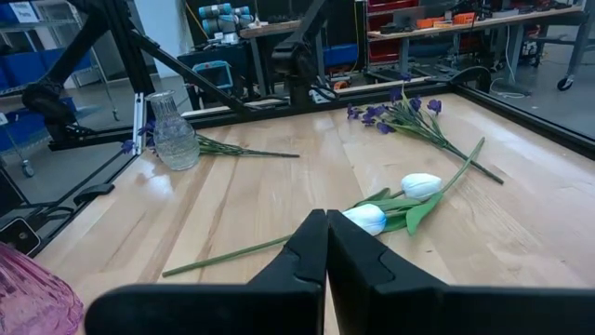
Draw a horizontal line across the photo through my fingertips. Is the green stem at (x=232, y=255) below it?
yes
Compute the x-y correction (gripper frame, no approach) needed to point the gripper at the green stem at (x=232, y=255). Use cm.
left 8 centimeters; down 14 centimeters
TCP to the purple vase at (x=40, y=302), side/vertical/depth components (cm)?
left 23 centimeters; down 14 centimeters; forward 10 centimeters
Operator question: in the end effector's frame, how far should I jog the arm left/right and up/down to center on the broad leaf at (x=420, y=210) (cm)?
right 12 centimeters; down 10 centimeters
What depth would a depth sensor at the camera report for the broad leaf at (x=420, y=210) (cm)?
approx. 31 centimeters
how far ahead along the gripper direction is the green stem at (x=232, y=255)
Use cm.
approx. 17 centimeters
